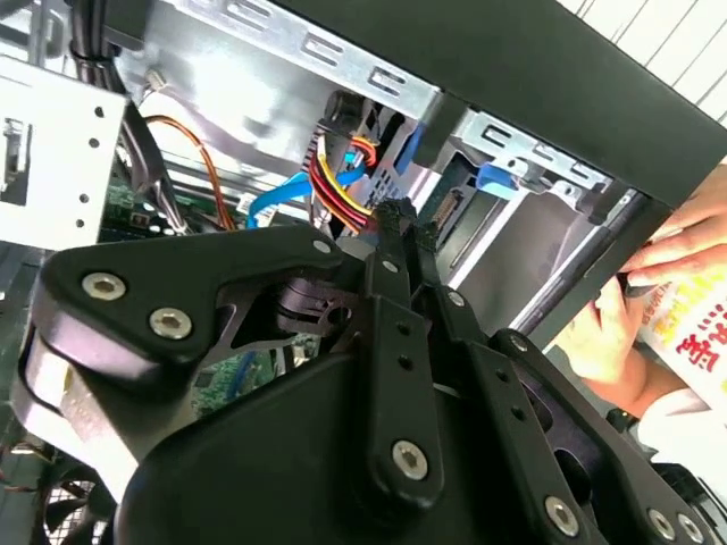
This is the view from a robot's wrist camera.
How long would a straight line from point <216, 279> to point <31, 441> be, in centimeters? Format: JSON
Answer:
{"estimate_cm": 38.4}
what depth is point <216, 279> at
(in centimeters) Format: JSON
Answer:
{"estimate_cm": 8.4}
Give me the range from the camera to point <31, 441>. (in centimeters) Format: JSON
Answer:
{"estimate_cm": 35.5}
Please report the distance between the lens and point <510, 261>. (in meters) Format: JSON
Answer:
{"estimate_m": 0.273}
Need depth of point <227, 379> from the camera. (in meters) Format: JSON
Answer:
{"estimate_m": 0.432}
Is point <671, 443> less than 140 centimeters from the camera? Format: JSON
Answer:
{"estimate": true}
